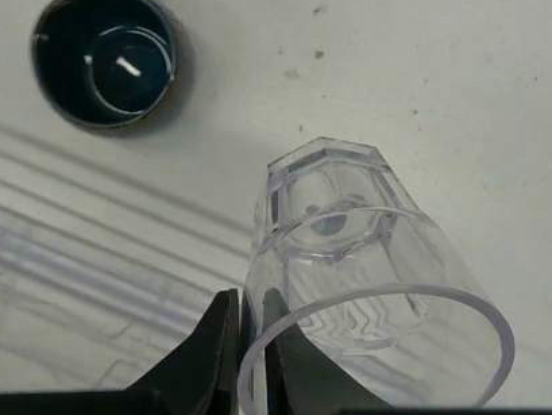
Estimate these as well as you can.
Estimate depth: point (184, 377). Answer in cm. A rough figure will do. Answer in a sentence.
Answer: Measured from the camera, point (184, 377) is 8 centimeters away.
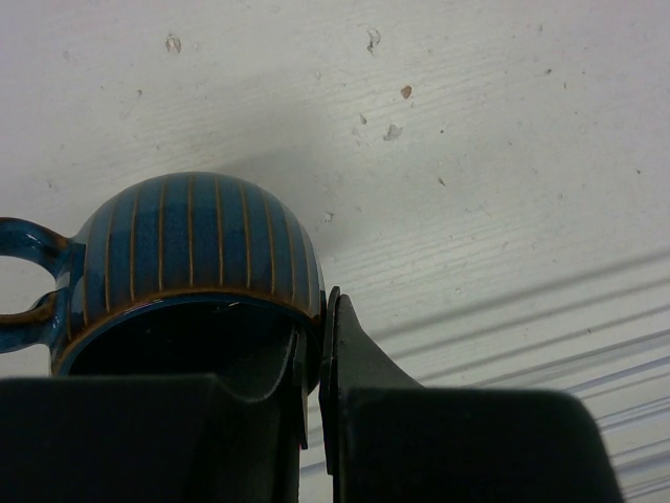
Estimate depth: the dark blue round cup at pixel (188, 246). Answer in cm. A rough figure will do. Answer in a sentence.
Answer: Measured from the camera, the dark blue round cup at pixel (188, 246) is 11 centimeters away.
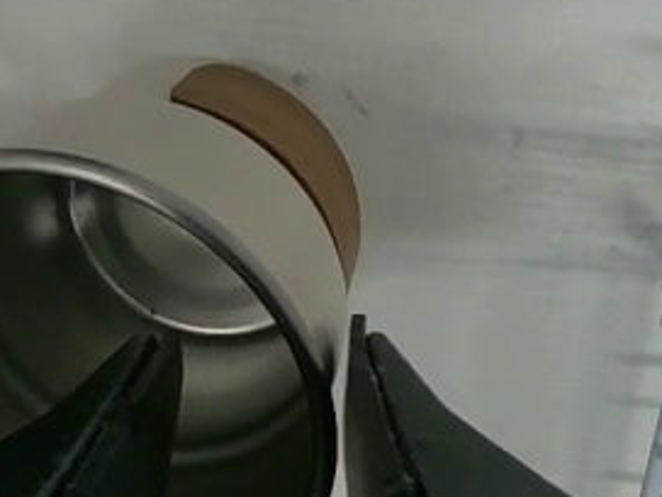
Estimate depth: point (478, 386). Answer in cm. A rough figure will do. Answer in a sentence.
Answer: Measured from the camera, point (478, 386) is 21 centimeters away.
